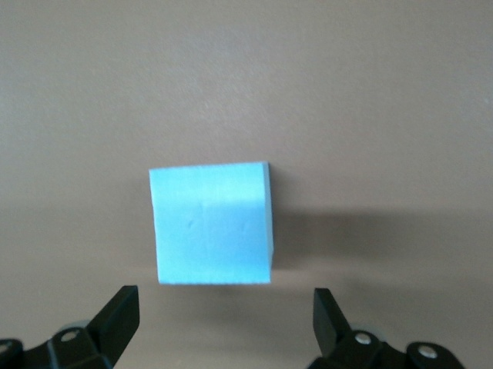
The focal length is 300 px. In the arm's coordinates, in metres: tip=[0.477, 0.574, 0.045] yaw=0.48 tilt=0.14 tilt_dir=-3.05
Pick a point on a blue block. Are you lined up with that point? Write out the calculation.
Blue block: pixel (212, 209)
Going straight down, the gripper lands at: (242, 263)
Offset right in the image ~ -0.005 m
Offset up in the image ~ 0.049 m
Image right, in the arm's axes = (cos(yaw), sin(yaw)) = (cos(0.48), sin(0.48)) = (0.887, 0.462)
Image up, in the arm's axes = (-sin(yaw), cos(yaw)) = (-0.462, 0.887)
Move = offset right * image right + offset up * image up = -0.005 * (0.887, 0.462) + 0.049 * (-0.462, 0.887) = (-0.027, 0.041) m
Goal = tip + move = (0.477, 0.574) + (-0.027, 0.041) = (0.450, 0.615) m
Length of the move = sqrt((-0.027)**2 + 0.041**2) = 0.049 m
Lined up (within 0.02 m)? 0.049 >= 0.02, so no
